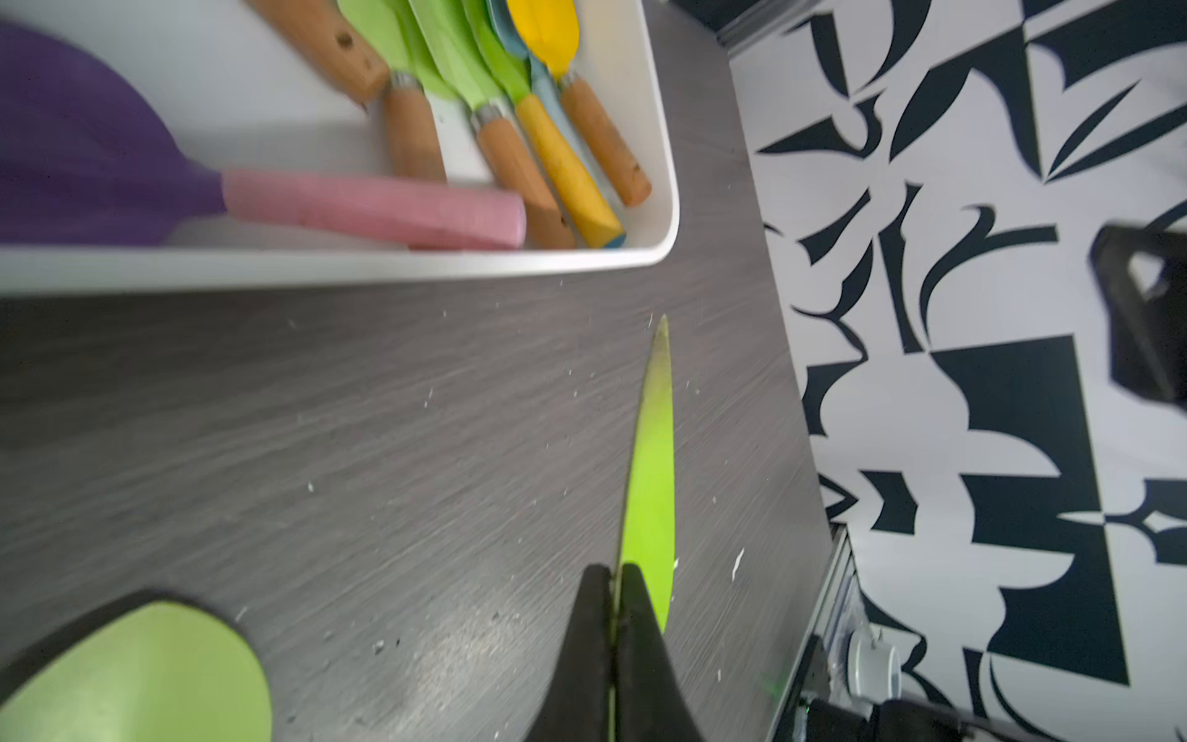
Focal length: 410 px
Query: If this photo were flipped top-to-bottom, would the blade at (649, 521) be to the left or right of the pink handle?
Result: right
Query: The arm must reach the pink handle, starting from the blade; which direction across the image is that, left or right?
Result: left
Query: In standard image coordinates, where y grows downward, which of the pink handle or the blade has the larger y value?
Result: the blade
